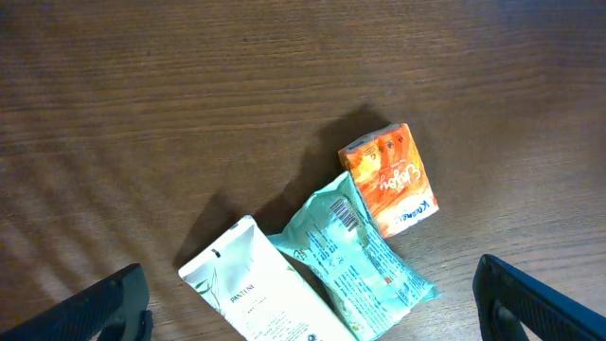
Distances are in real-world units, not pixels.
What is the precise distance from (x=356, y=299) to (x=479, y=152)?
16.1 cm

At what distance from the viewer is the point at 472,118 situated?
0.254 metres

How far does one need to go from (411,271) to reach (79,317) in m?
0.215

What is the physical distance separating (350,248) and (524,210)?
176mm

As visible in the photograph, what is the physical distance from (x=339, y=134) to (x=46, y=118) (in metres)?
0.206

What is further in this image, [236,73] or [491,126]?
[491,126]

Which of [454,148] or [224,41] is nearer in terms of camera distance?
[224,41]

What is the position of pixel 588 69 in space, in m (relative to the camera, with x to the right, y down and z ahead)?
(0.246, -0.088, 0.263)

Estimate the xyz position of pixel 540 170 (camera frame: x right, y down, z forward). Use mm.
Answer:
(211, -1, 271)

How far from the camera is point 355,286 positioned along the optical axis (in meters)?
0.217

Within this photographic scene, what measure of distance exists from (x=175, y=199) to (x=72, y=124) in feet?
0.281

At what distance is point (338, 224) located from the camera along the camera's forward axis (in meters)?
0.218

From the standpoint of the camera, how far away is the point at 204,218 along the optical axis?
9.19 inches

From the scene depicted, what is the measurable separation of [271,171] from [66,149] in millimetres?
143

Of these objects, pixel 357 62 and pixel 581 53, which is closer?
pixel 357 62

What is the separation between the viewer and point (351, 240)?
0.218 m

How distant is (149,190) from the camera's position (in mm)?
225

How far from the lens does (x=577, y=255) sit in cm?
29.1

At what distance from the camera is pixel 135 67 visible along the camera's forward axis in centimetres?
21.2

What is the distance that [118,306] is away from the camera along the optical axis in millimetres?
77

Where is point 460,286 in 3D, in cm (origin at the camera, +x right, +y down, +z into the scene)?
(14.2, 10.5, 27.7)
